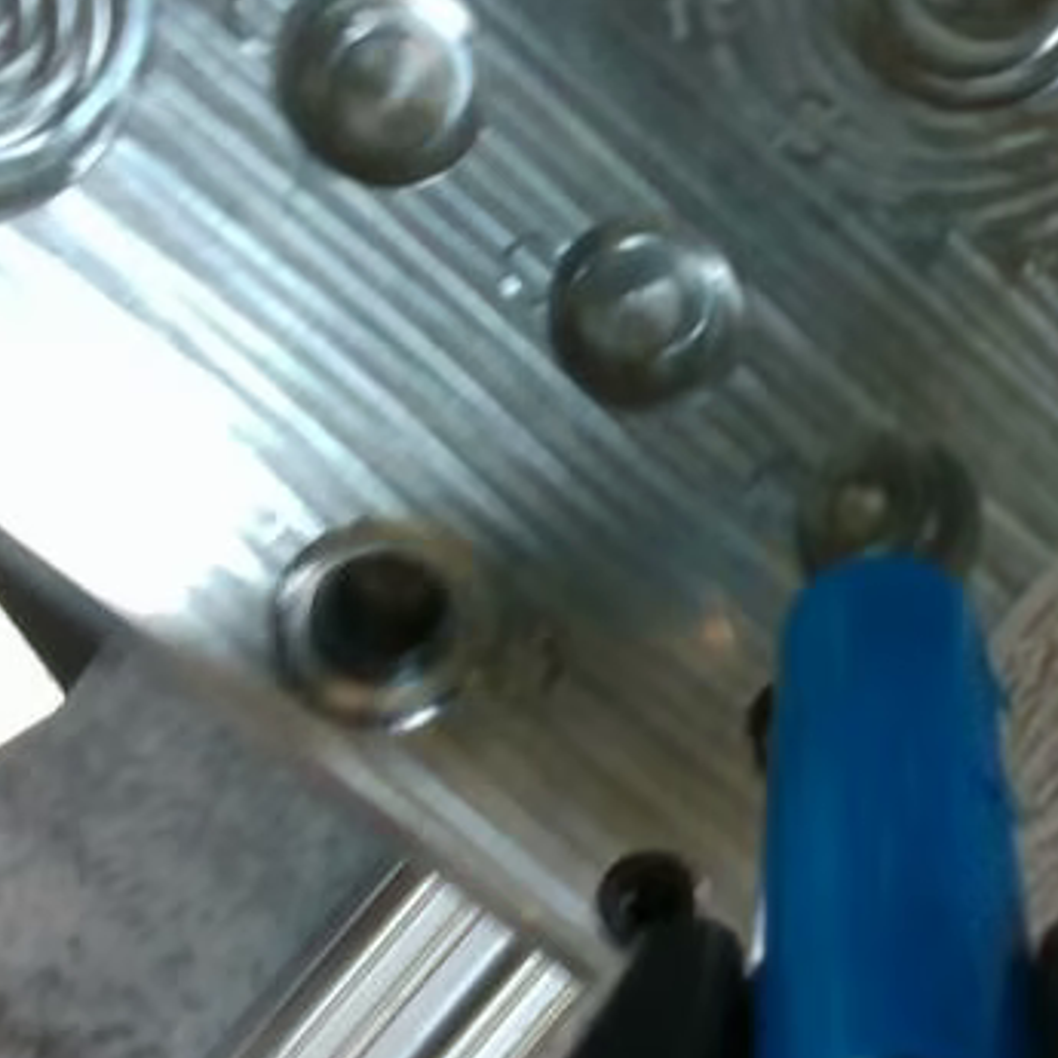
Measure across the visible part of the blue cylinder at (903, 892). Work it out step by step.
True size ≈ 1.4 cm
Endpoints: (765, 892), (1019, 892)
Size in pixels = 1019 − 765 = 254 px
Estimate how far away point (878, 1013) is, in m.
0.091
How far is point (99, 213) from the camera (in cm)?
16.0
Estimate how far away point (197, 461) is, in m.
0.164
